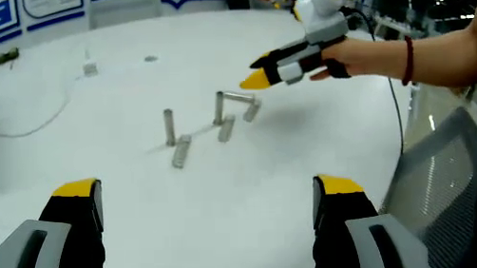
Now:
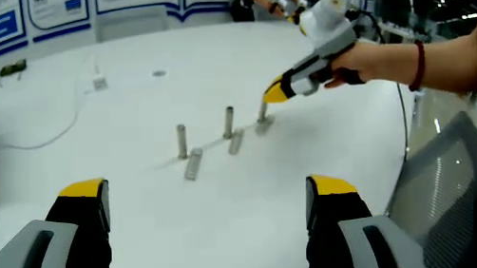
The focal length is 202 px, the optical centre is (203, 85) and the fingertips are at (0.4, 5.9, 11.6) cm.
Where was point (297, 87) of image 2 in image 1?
[285, 73]
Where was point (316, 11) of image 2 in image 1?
out of view
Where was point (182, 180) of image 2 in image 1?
[171, 167]
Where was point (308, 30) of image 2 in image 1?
[302, 16]
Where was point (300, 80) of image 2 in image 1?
[289, 64]
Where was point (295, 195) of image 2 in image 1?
[289, 186]
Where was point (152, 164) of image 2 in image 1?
[141, 151]
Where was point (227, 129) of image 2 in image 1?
[217, 115]
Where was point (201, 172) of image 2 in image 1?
[190, 160]
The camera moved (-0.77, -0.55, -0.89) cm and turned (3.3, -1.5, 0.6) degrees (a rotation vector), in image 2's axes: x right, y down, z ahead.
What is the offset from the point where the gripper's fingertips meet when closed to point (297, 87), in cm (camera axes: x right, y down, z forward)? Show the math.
Same point in image 1: (285, 73)
Lens distortion: small
Without the rotation = (285, 73) rotated by (-3.3, 1.5, -0.6) degrees = (291, 84)
Shift in x = 291 - 297 = -6 px, too small to triangulate
Depth: about 26.6 cm
Right of the camera: about 13.4 cm
Down from the camera: about 0.3 cm
From the fingertips = (right, down, depth) - fingertips = (13.4, 0.3, 26.6) - (0.4, 5.9, 11.6) = (13.0, -5.6, 15.0) cm
Between the fingers? no
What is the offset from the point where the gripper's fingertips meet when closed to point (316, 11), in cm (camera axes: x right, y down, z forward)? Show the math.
Same point in image 1: out of view, so can't triangulate
Depth: about 21.4 cm
Right of the camera: about 14.3 cm
Down from the camera: about -9.3 cm
From the fingertips = (right, down, depth) - fingertips = (14.3, -9.3, 21.4) - (0.4, 5.9, 11.6) = (13.9, -15.2, 9.8) cm
Between the fingers? no
